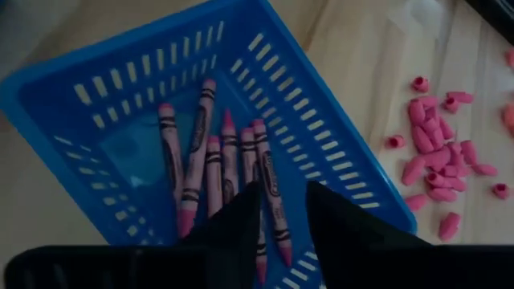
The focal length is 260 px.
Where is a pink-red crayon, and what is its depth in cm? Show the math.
Pixel: (283, 236)
Endpoints: (257, 120), (288, 266)
Size in the image = sqrt((288 - 257)^2 + (266 - 120)^2) = 149 px
Real size ≈ 9.1 cm
Depth = focal length * real size / size in the image = 260 * 9.1 / 149 = 15.9 cm
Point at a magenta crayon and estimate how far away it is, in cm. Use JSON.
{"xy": [202, 123], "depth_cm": 15.1}
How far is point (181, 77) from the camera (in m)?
0.145
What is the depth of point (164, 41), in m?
0.110
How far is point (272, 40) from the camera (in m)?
0.134
